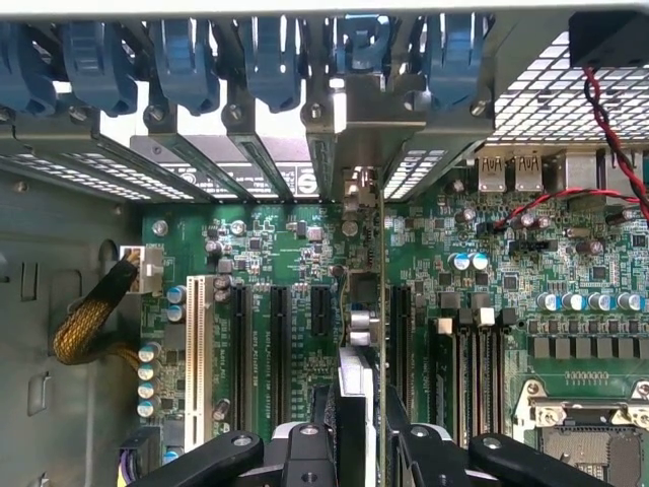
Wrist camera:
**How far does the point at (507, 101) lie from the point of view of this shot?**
Somewhere near 13.2 cm.

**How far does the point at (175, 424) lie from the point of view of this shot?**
Somewhere near 20.3 cm.

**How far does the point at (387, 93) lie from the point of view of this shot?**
Somewhere near 9.9 cm.

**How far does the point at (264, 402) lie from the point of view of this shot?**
Somewhere near 20.6 cm.

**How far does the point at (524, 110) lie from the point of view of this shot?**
Somewhere near 13.9 cm.

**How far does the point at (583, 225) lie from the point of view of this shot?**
Somewhere near 20.6 cm.

